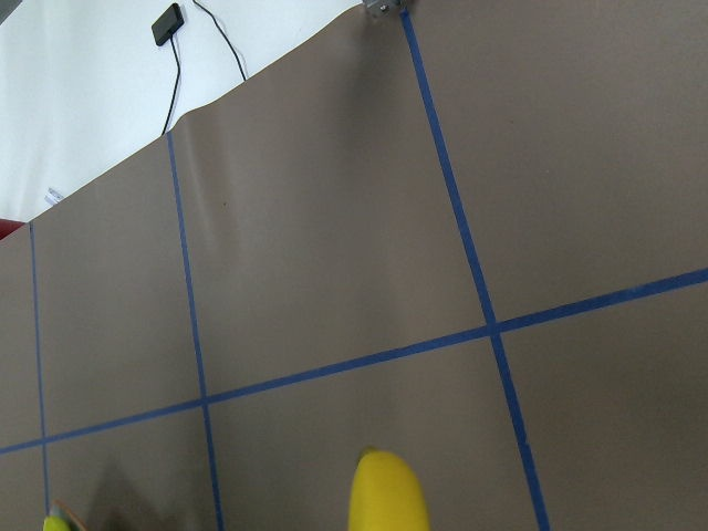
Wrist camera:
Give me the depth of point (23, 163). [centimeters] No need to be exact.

122 cm

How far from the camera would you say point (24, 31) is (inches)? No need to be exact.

50 in

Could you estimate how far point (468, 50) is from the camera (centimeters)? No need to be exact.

53 cm

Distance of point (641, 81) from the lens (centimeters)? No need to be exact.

44 cm

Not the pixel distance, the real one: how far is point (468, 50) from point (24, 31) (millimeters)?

1269 mm

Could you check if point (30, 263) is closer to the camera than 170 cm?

yes

